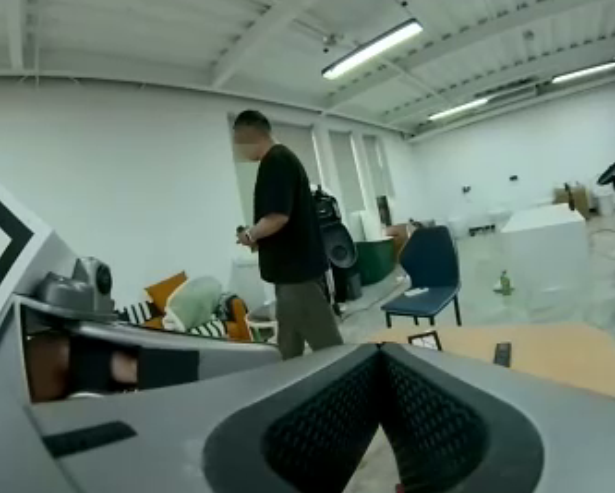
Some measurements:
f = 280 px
Question: Along the viewing direction, how far away is point (558, 283)?
(1) 1.77 m
(2) 1.13 m
(3) 2.76 m
Answer: 1

Question: what is distance of point (608, 228) to the camera
(1) 2.56 m
(2) 1.27 m
(3) 1.81 m
Answer: 1

Question: What's the distance to point (458, 211) from the camera position?
(1) 2.50 m
(2) 0.64 m
(3) 1.26 m
(4) 4.96 m
Answer: 4

Question: I'm trying to figure out if point (148, 76) or point (482, 58) is closer to the camera. Which?
(1) point (148, 76)
(2) point (482, 58)
Answer: 1

Question: What is the distance between the camera and point (431, 266)?
(1) 1.69 m
(2) 4.97 m
(3) 2.42 m
(4) 3.47 m
Answer: 1

Question: Estimate the distance between the camera and point (494, 50).
(1) 1.83 m
(2) 2.74 m
(3) 0.82 m
(4) 1.22 m
Answer: 2

